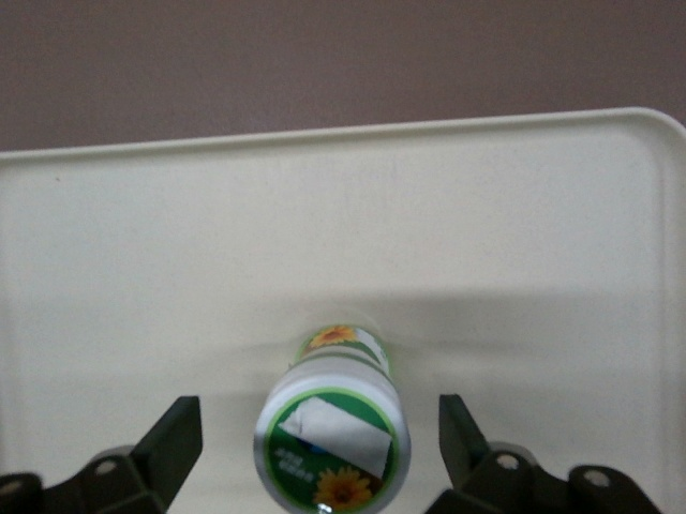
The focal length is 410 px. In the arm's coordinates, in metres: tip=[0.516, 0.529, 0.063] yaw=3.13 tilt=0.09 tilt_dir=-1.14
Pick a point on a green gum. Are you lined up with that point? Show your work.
Green gum: at (331, 436)
Going straight down, the gripper lands at: (322, 399)
Gap right in the image: about 0.005 m
Gap up in the image: about -0.007 m
Image right, in the arm's axes = (cos(yaw), sin(yaw)) = (cos(3.13), sin(3.13)) = (-1.000, 0.012)
Image up, in the arm's axes = (-sin(yaw), cos(yaw)) = (-0.012, -1.000)
Move = gap right * image right + gap up * image up = 0.005 * (-1.000, 0.012) + (-0.007) * (-0.012, -1.000) = (-0.005, 0.007) m
New position = tip + move = (0.516, 0.529) + (-0.005, 0.007) = (0.511, 0.536) m
Length of the move = sqrt((-0.005)^2 + 0.007^2) = 0.009 m
Lined up (within 0.02 m)? 0.009 < 0.02, so yes
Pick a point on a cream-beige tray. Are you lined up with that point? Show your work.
Cream-beige tray: at (535, 235)
Going straight down, the gripper lands at: (322, 399)
Gap right in the image: about 0.107 m
Gap up in the image: about 0.060 m
Image right, in the arm's axes = (cos(yaw), sin(yaw)) = (cos(3.13), sin(3.13)) = (-1.000, 0.012)
Image up, in the arm's axes = (-sin(yaw), cos(yaw)) = (-0.012, -1.000)
Move = gap right * image right + gap up * image up = 0.107 * (-1.000, 0.012) + 0.060 * (-0.012, -1.000) = (-0.108, -0.059) m
New position = tip + move = (0.516, 0.529) + (-0.108, -0.059) = (0.408, 0.470) m
Length of the move = sqrt((-0.108)^2 + (-0.059)^2) = 0.123 m
Lined up (within 0.02 m)? 0.123 >= 0.02, so no
